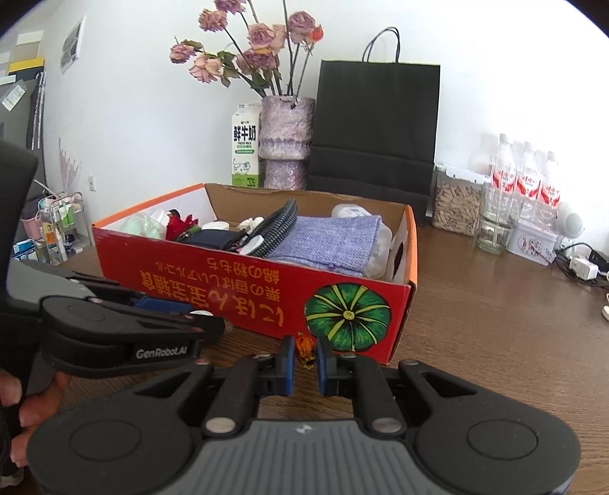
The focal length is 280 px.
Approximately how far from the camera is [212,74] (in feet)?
1.551

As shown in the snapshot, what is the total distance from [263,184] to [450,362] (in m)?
0.619

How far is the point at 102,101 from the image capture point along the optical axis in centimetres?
92.3

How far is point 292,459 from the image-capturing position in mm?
46

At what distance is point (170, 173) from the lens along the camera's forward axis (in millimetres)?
908

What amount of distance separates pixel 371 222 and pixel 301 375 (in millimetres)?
152

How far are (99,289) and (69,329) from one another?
0.105 meters

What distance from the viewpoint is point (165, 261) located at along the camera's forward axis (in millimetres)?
218

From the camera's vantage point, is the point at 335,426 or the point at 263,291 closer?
the point at 335,426

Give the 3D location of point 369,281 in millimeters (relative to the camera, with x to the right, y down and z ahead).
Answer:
(39, 4, 171)

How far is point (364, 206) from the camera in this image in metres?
0.368

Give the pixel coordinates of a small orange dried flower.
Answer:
[306,345]

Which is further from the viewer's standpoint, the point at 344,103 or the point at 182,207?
the point at 344,103

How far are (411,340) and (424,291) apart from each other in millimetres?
94

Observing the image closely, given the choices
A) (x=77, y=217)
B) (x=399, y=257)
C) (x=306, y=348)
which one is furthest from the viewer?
(x=77, y=217)

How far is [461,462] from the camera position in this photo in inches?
1.55

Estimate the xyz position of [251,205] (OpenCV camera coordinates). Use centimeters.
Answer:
(-8.4, -10.8, 42.5)

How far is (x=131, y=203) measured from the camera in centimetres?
108.7
